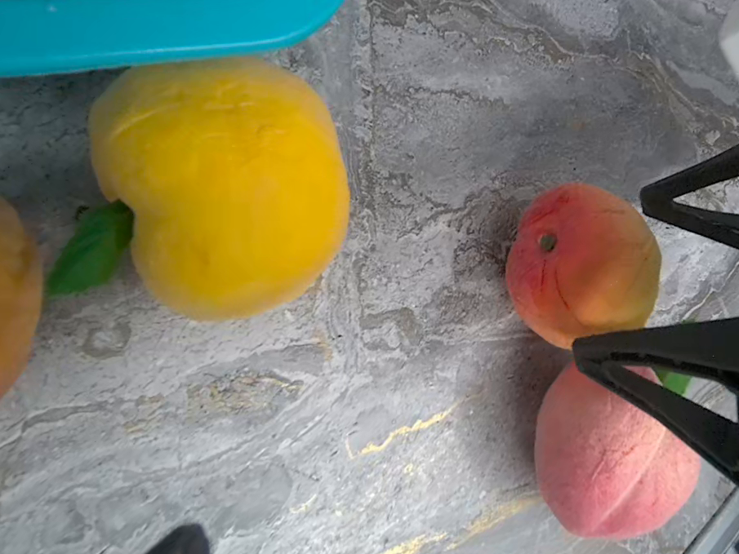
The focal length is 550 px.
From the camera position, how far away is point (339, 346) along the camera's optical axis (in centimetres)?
24.0

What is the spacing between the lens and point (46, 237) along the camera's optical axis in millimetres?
210

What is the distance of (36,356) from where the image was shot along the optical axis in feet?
0.682

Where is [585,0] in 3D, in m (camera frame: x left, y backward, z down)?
(-0.126, -0.295, -0.152)

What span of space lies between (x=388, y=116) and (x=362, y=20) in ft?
0.136

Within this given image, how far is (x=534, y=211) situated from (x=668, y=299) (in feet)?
0.429

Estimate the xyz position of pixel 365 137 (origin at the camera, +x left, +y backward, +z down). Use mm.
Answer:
(0, -247, -59)

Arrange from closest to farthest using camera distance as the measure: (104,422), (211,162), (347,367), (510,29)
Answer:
(211,162) < (104,422) < (347,367) < (510,29)

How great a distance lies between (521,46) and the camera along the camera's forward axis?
0.912 ft

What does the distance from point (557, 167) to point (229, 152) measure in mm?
188

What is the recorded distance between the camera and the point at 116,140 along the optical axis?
160 millimetres

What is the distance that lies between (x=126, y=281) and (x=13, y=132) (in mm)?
57

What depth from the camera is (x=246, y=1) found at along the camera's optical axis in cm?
12.9

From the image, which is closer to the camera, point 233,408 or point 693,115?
point 233,408

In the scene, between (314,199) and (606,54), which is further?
(606,54)

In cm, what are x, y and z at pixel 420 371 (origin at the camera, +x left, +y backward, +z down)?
(-2.5, -25.1, 3.9)

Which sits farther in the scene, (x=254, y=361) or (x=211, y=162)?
(x=254, y=361)

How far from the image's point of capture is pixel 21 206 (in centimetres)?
20.8

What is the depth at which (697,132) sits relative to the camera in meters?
0.322

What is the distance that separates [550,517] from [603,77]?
9.05 inches

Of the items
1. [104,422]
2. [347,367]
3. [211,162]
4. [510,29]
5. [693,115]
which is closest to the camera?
[211,162]

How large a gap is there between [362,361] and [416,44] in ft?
0.463

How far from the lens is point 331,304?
24.0 cm
